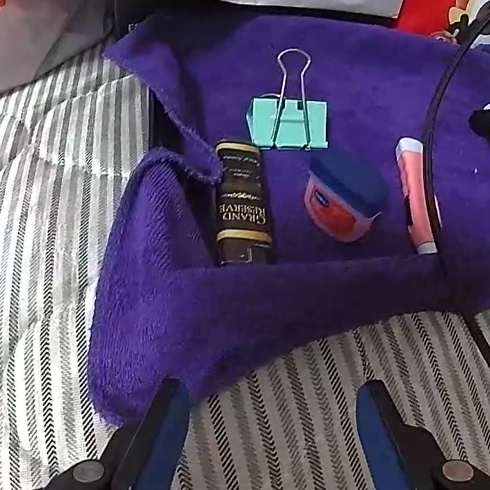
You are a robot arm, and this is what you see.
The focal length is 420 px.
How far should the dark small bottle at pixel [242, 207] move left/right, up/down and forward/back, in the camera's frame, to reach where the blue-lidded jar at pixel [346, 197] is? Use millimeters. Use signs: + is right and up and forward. (43, 3, -10)
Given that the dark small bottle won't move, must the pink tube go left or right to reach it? left
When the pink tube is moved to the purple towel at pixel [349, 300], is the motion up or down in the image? down
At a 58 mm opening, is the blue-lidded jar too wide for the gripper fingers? No
